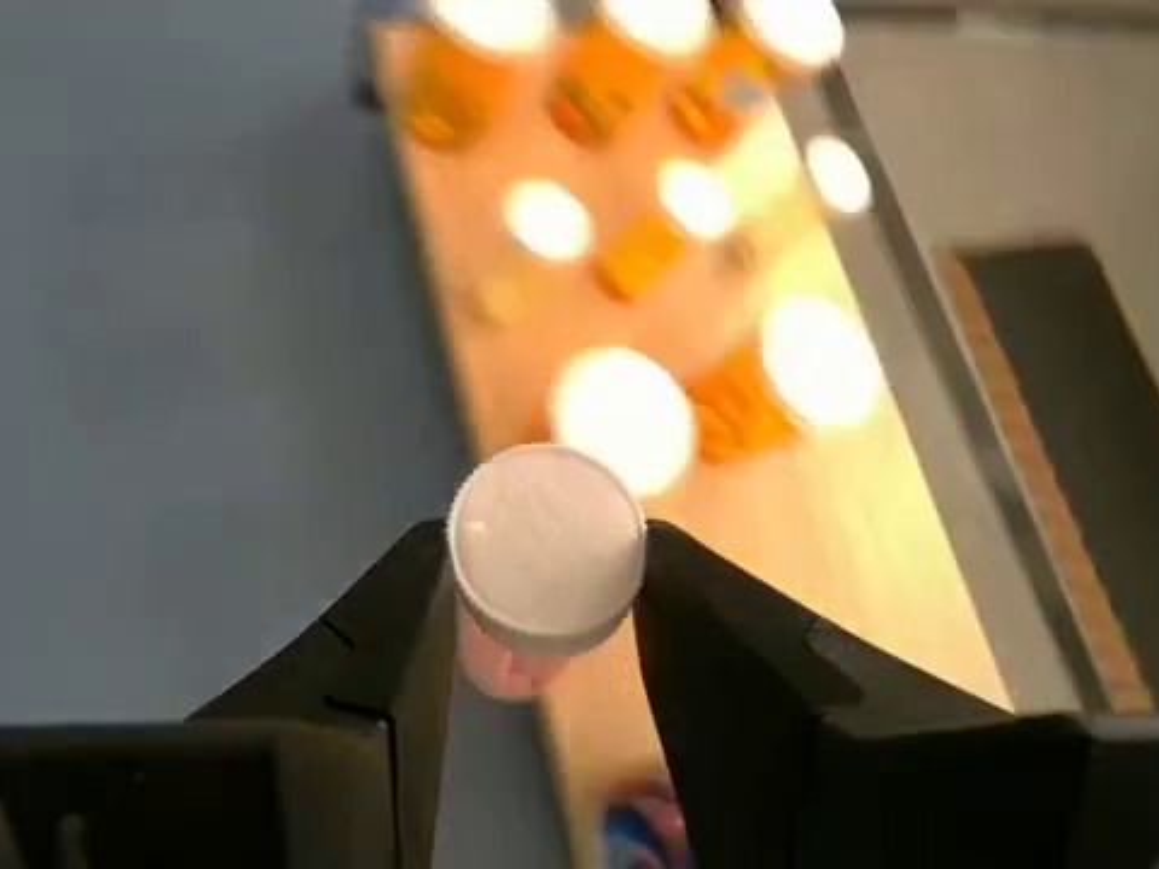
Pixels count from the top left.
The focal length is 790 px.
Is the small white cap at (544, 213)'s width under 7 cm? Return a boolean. True
